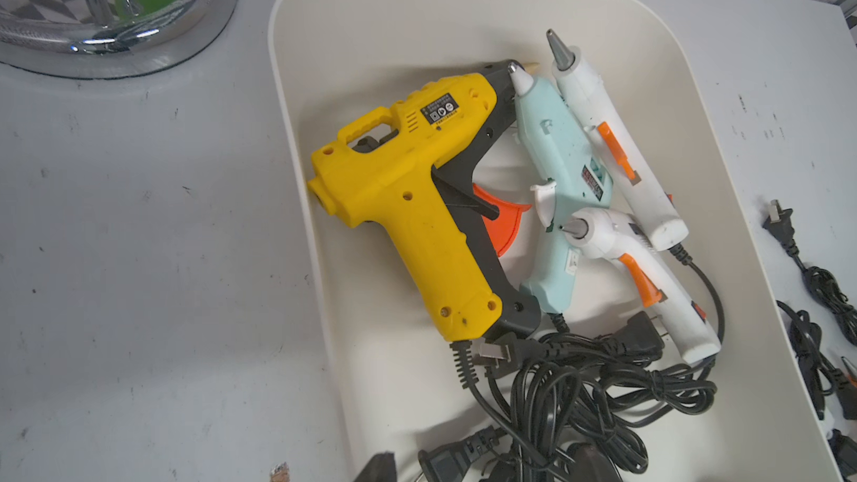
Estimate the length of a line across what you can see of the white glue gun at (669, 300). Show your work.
True size ≈ 12.6 cm
Edge pixels: (581, 209), (718, 351)
Size in the image = √((718 − 581)² + (351 − 209)²) = 197 px
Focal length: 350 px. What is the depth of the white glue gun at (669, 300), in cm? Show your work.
Depth = focal length × true size ÷ size in the image = 350 × 12.6 ÷ 197 = 22.4 cm
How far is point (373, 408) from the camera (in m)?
0.200
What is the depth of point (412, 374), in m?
0.212
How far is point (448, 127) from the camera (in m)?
0.190
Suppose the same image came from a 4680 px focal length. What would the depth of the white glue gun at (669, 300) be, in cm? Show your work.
Depth = focal length × true size ÷ size in the image = 4680 × 12.6 ÷ 197 = 299.3 cm
